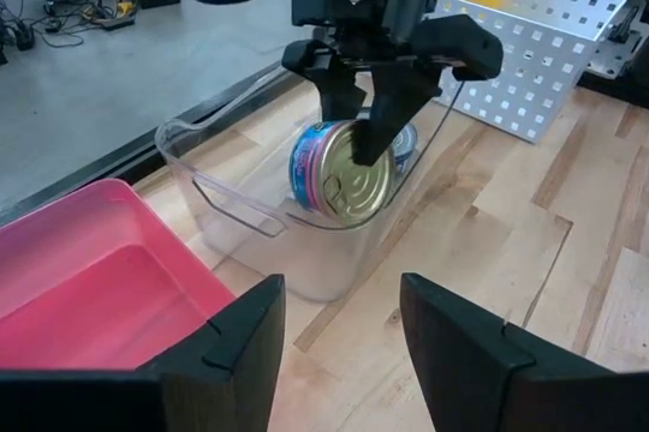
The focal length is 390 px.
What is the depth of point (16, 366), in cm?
26.6
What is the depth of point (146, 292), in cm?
31.0
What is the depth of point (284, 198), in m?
0.380
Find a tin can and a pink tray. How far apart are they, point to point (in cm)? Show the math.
Tin can: pixel (339, 187), depth ≈ 28.5 cm
Pink tray: pixel (78, 289), depth ≈ 30.8 cm
Offset across the image ≈ 22.1 cm
Depth offset = 30.8 - 28.5 = 2.3 cm
Straight-line distance = √(offset across the image² + depth offset²) = √(22.1² + 2.3²) = 22.2 cm
